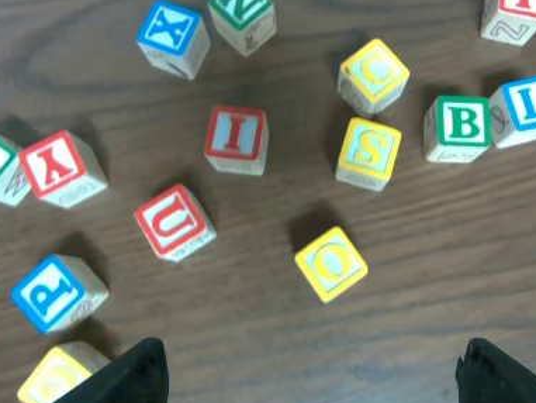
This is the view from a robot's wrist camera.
### The yellow cube at (329, 261): how wide?
3.0 cm

### What depth would a depth sensor at the camera report for the red-lettered block at (61, 165)?
a: 25.0 cm b: 8.8 cm c: 5.3 cm d: 14.9 cm
a: 25.0 cm

### Tell me the distance between the camera and the yellow cube at (329, 261).
a: 34.1 cm b: 17.0 cm c: 12.0 cm d: 24.1 cm
d: 24.1 cm

